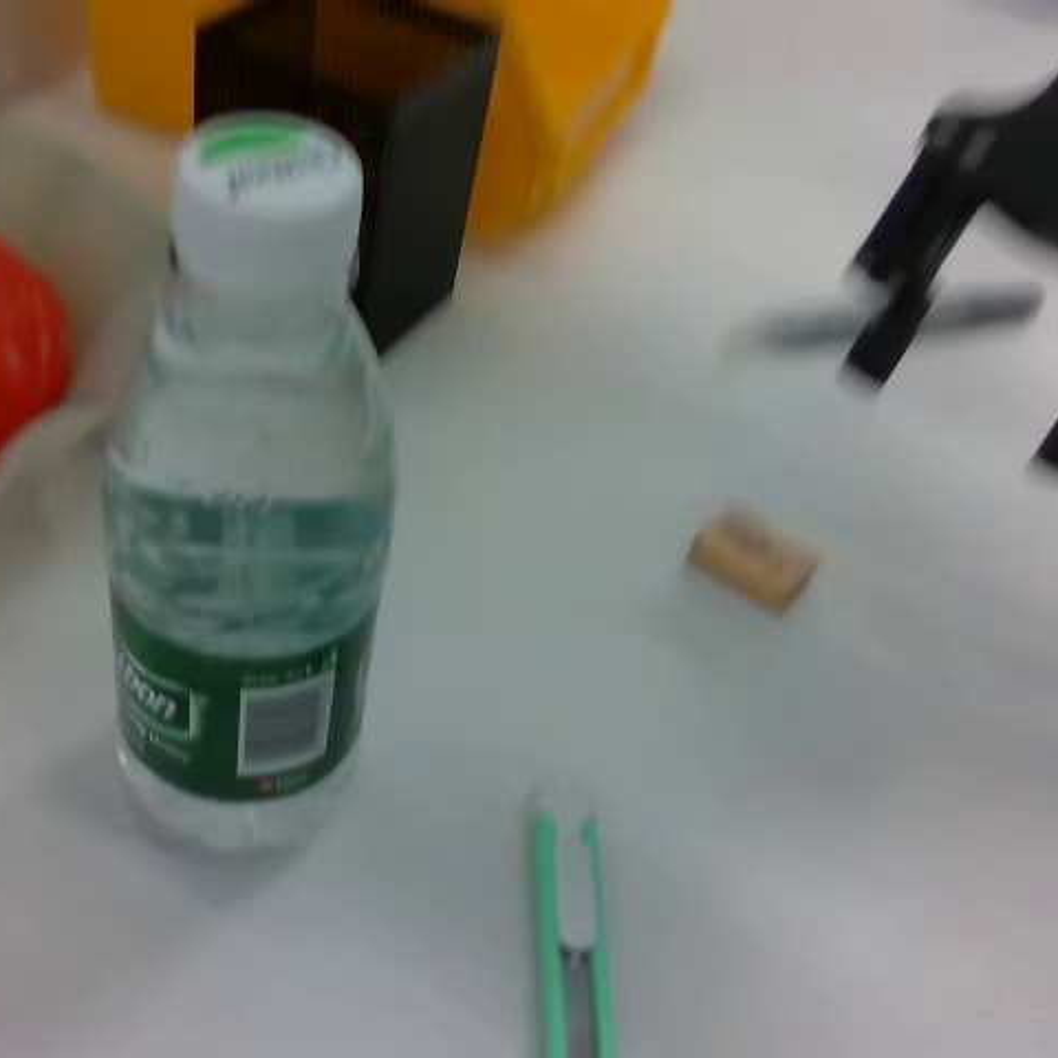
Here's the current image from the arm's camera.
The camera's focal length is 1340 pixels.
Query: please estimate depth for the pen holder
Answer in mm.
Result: 393 millimeters
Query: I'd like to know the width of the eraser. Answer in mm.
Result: 34 millimeters
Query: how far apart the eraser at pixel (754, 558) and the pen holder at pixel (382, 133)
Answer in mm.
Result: 166 millimeters
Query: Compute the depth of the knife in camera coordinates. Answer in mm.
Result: 314 millimeters
